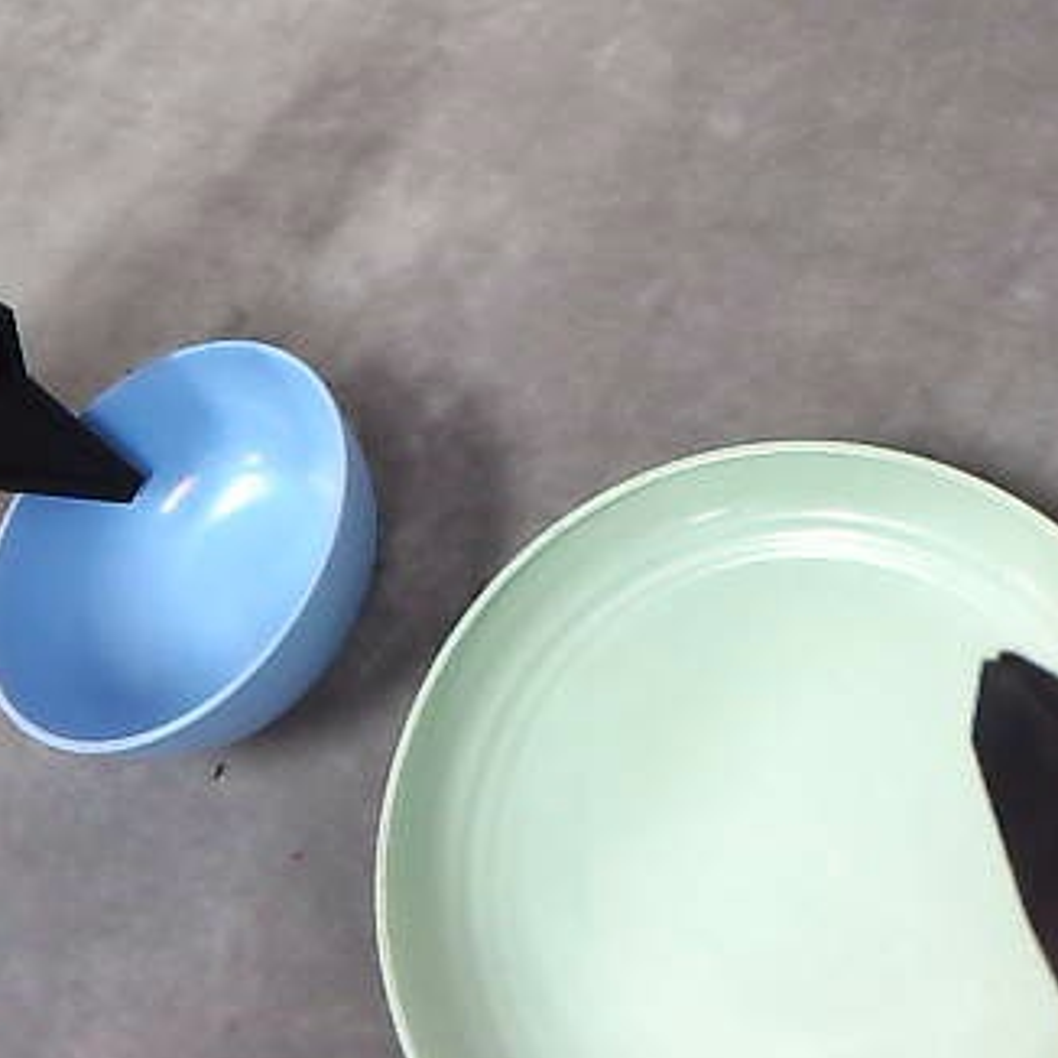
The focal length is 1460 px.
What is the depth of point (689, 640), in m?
0.391
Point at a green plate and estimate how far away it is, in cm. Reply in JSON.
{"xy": [696, 894], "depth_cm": 35.9}
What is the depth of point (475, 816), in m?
0.388
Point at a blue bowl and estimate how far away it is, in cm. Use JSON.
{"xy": [157, 624], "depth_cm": 47.9}
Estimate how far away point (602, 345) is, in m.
0.465
